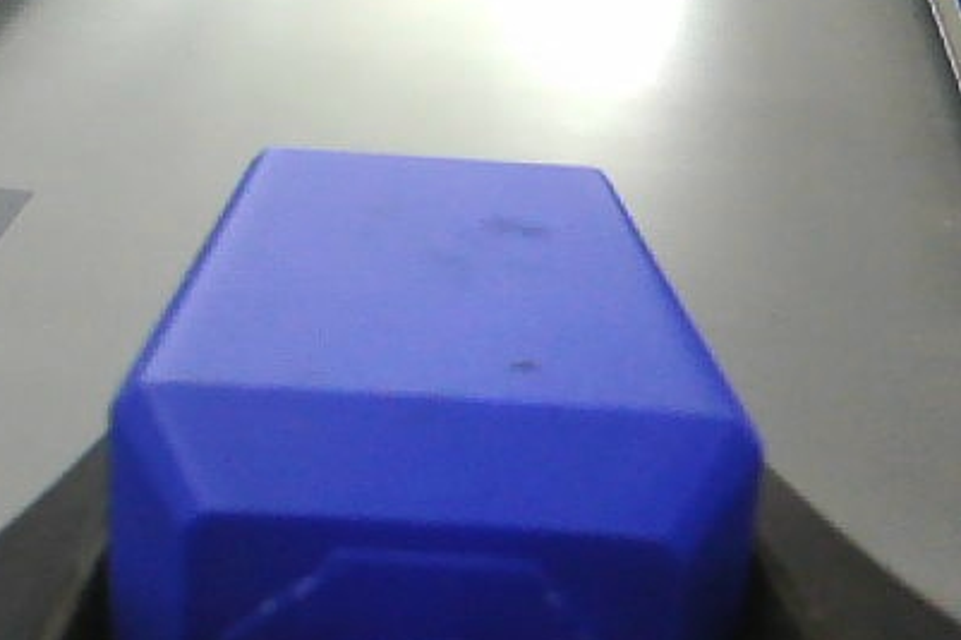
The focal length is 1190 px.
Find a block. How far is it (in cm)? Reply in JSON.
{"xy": [427, 353], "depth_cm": 9.4}
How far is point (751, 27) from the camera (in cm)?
230.1
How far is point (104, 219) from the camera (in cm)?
180.2
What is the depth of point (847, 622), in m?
0.083
